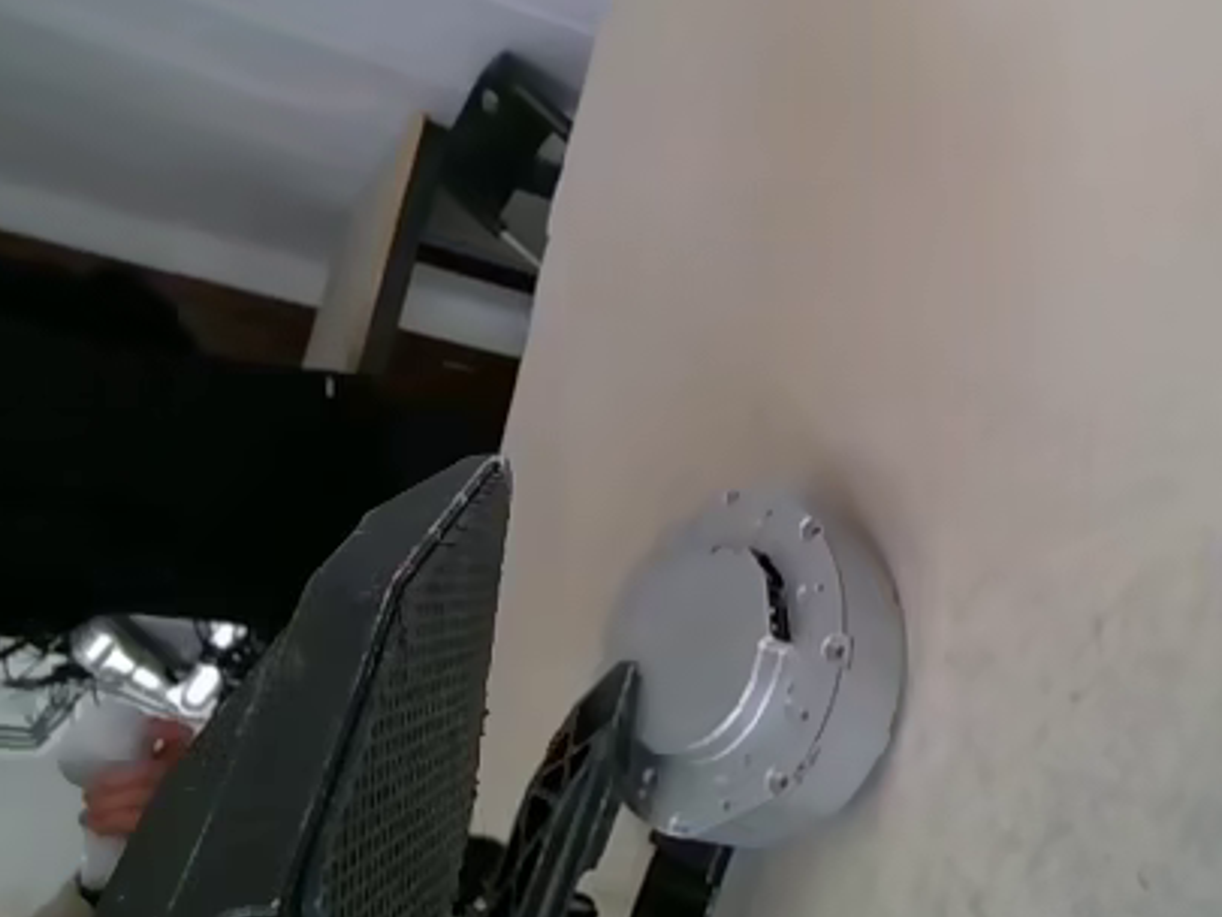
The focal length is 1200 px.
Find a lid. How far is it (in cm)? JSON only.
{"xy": [734, 640], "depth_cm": 30.0}
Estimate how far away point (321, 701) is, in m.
0.070
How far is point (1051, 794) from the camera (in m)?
0.241
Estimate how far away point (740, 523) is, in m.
0.335
